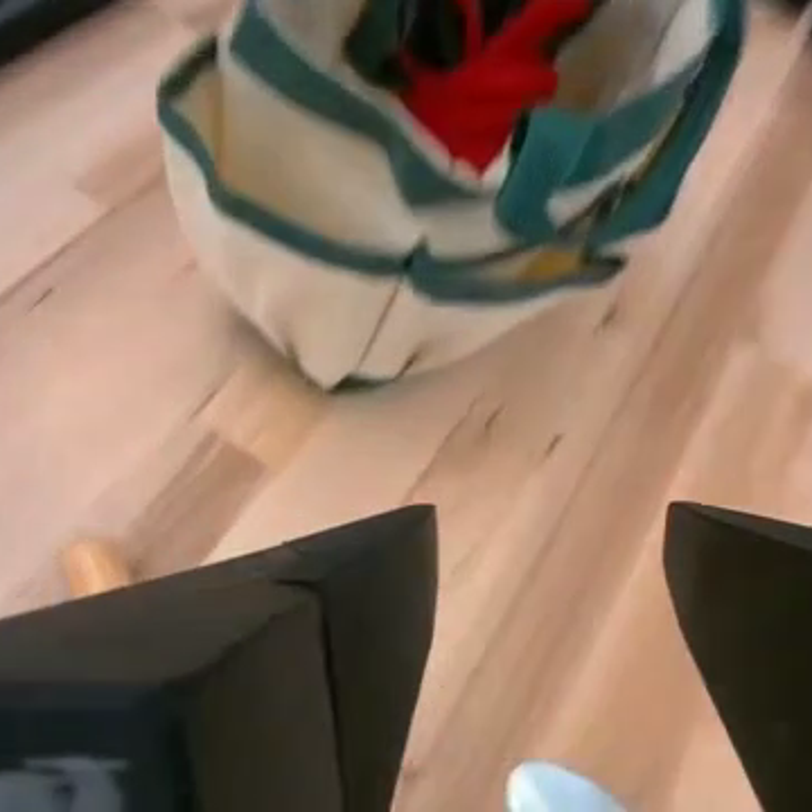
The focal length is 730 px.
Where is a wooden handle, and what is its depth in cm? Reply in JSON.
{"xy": [95, 571], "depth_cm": 24.3}
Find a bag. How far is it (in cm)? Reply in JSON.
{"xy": [382, 251], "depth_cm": 19.8}
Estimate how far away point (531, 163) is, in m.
0.177
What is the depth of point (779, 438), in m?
0.328
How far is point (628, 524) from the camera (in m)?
0.293
